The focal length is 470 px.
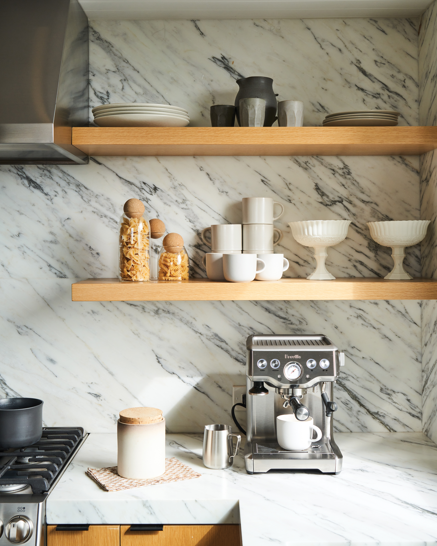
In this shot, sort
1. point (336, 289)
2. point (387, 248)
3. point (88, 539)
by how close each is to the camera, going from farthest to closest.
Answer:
point (387, 248) > point (336, 289) > point (88, 539)

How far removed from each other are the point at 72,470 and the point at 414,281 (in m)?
1.19

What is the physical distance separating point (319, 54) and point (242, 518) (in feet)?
4.96

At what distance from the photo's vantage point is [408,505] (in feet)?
3.93

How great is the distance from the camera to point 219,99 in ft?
5.55

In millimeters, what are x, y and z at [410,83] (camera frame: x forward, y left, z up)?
(1688, -686, 677)

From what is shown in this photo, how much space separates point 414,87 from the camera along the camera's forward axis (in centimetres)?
169

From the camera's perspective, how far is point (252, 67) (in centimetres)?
169

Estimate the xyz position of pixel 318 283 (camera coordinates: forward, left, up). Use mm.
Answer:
(1453, -309, -33)

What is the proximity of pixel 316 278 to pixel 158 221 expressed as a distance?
1.87 ft

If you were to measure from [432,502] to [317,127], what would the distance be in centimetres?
109

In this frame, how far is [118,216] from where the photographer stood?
1704mm

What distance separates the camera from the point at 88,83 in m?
1.69

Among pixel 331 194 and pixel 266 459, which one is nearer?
pixel 266 459

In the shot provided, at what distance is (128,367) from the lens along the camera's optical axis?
67.5 inches

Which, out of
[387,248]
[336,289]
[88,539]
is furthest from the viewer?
[387,248]

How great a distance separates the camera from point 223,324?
172 cm

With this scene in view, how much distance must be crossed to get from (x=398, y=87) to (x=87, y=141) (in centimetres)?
110

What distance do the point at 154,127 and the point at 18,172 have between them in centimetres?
58

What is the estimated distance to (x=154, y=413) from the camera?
1.37 m

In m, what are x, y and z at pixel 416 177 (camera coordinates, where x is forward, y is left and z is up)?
(1.70, -0.71, 0.34)

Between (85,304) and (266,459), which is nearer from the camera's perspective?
(266,459)
